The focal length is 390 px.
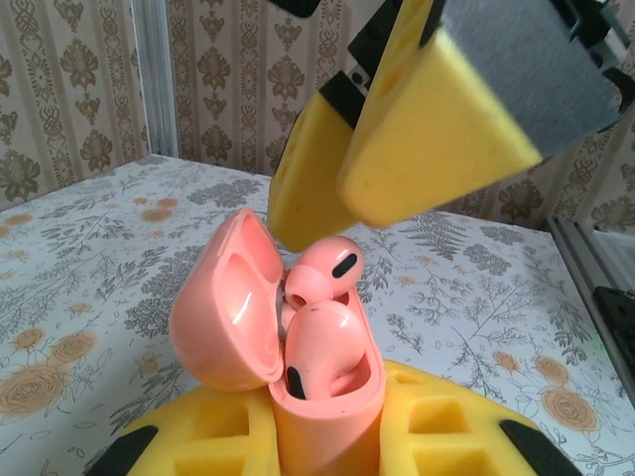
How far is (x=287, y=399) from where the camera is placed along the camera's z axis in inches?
2.52

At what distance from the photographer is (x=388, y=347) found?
33.9cm

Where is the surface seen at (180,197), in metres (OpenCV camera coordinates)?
(-0.210, -0.061, 0.575)

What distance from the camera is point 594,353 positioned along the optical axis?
1.163ft

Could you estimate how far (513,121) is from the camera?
0.077 meters

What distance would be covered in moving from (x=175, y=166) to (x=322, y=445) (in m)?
0.696

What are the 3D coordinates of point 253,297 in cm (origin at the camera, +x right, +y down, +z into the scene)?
(-1.3, 1.1, 7.6)

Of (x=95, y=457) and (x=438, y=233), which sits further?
(x=438, y=233)

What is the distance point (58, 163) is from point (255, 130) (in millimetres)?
326

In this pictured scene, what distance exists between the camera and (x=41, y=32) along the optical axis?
0.528m

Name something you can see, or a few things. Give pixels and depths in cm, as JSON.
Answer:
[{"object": "salmon-pink charging case", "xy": [327, 421], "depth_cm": 6.1}]

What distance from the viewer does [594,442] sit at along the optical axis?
0.273 metres

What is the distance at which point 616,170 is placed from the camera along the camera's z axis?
22.35 inches

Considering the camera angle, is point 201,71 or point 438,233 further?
point 201,71

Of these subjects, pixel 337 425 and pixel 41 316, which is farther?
pixel 41 316

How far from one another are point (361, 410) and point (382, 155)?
5.0 centimetres

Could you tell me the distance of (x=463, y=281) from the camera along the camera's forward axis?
0.444 meters

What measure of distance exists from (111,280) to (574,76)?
41.1 cm
